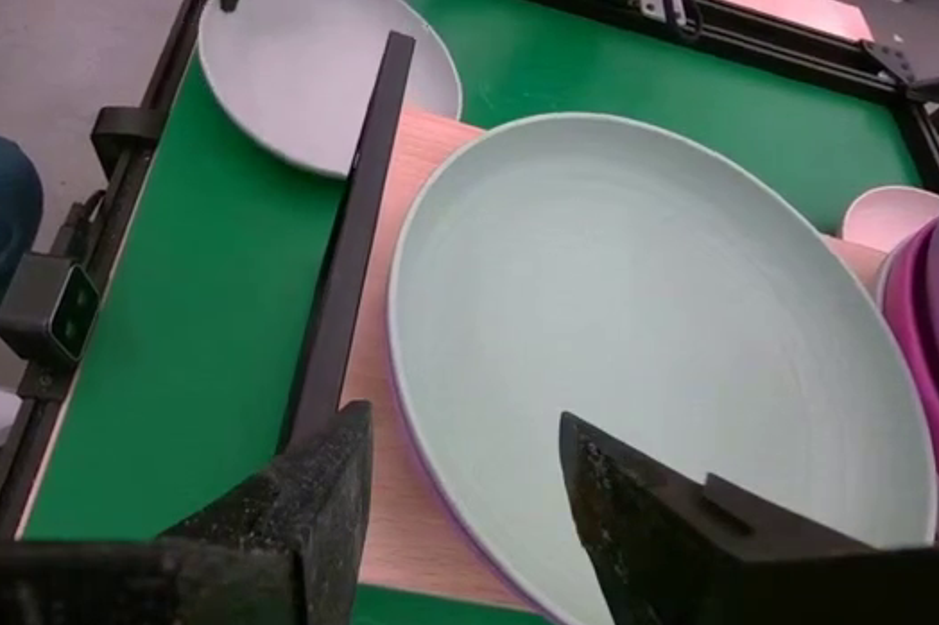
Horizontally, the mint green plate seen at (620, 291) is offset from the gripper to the right.
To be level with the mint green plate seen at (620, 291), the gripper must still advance 13 cm.
